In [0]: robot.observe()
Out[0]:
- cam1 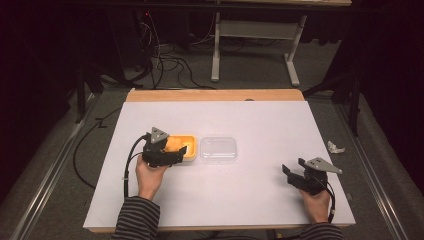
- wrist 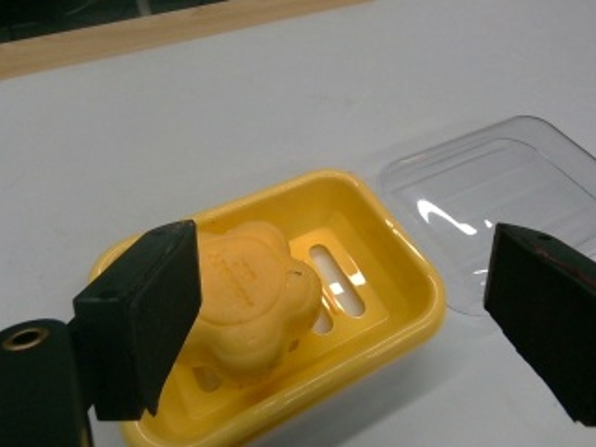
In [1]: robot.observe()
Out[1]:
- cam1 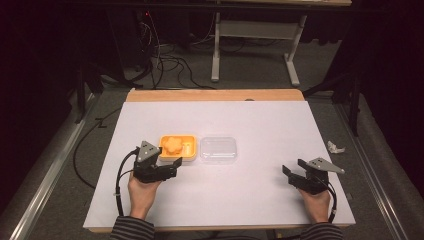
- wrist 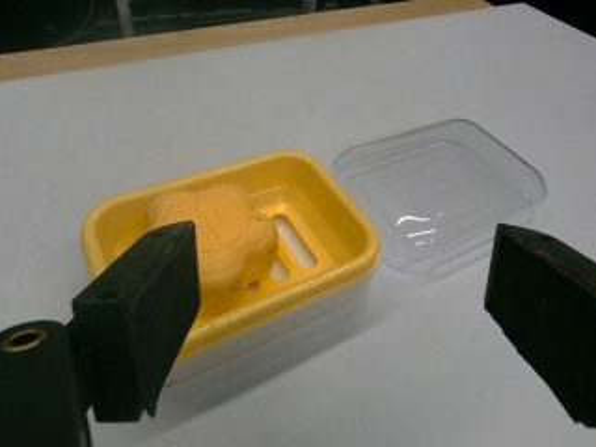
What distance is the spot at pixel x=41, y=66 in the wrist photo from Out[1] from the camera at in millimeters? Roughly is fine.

About 372mm.

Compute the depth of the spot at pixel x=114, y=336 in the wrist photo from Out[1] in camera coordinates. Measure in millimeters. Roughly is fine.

About 64mm.

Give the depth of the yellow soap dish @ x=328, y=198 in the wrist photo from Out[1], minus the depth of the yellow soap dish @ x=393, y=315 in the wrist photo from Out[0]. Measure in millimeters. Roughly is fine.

43mm.

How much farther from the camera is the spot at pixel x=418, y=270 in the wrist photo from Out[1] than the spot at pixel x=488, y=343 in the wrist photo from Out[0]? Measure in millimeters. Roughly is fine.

46mm.

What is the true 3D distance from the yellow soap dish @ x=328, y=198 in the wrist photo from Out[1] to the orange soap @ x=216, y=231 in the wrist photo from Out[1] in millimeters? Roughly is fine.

About 71mm.

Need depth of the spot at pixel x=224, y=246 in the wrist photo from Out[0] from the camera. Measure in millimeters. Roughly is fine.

About 158mm.

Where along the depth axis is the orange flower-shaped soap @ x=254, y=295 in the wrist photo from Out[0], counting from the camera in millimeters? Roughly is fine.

About 146mm.

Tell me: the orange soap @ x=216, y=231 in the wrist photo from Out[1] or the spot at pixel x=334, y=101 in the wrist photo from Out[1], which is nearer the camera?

The orange soap @ x=216, y=231 in the wrist photo from Out[1].

